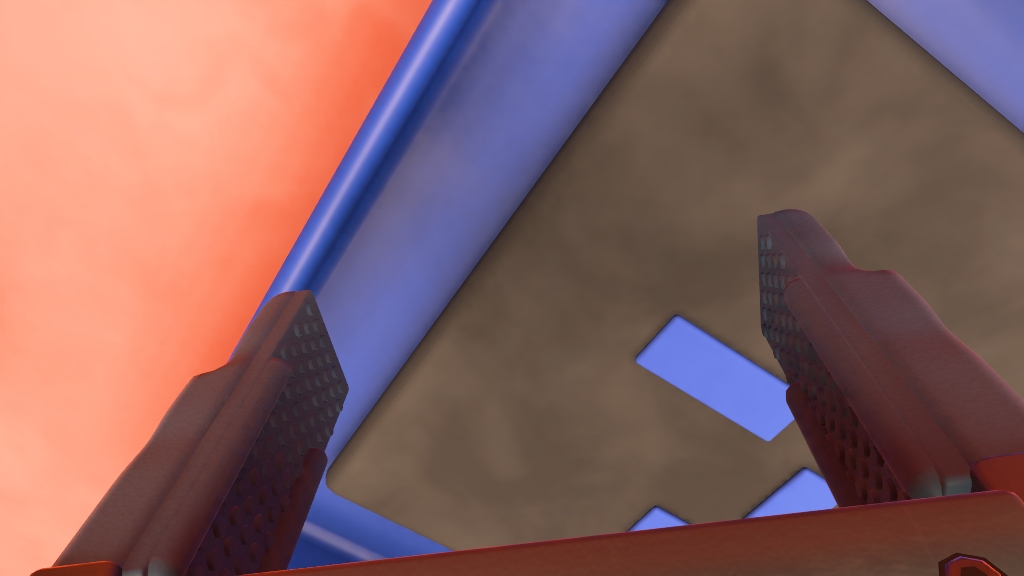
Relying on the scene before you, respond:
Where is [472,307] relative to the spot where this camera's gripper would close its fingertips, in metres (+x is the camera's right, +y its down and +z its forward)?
(-0.018, 0.002, 0.071)

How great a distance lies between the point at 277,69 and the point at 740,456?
0.203 meters

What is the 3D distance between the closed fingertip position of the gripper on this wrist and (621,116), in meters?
0.070

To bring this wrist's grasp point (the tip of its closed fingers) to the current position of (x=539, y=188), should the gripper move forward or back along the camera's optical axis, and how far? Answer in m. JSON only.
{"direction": "forward", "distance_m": 0.054}

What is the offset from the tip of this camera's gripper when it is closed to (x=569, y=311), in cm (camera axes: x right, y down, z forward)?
(1.3, 0.3, 7.0)

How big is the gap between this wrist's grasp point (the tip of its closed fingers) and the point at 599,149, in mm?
65

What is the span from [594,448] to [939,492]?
0.587 feet

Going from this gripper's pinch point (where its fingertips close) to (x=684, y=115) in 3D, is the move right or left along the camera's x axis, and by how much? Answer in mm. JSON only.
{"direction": "right", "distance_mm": 42}

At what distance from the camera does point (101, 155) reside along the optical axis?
22.5 centimetres

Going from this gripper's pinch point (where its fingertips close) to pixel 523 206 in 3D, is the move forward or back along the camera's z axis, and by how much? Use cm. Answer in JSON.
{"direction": "forward", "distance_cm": 5.8}

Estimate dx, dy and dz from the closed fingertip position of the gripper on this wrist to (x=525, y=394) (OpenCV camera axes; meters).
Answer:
(-0.001, 0.032, 0.087)

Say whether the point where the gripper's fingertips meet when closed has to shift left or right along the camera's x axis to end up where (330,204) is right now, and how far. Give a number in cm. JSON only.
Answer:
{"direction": "left", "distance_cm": 5.0}

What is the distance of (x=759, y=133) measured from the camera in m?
0.194

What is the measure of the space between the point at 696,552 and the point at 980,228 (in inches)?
7.59

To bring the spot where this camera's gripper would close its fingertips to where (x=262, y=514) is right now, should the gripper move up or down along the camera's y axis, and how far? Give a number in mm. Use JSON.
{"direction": "down", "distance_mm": 34}

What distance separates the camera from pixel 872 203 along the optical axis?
0.665 ft

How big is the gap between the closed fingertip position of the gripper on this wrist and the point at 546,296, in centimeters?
6.8

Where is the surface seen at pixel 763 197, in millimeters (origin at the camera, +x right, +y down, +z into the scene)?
(73, -26, 203)

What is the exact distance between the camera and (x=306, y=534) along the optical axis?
0.966 ft

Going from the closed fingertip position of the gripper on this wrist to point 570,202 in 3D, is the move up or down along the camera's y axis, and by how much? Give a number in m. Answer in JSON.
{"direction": "up", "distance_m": 0.030}
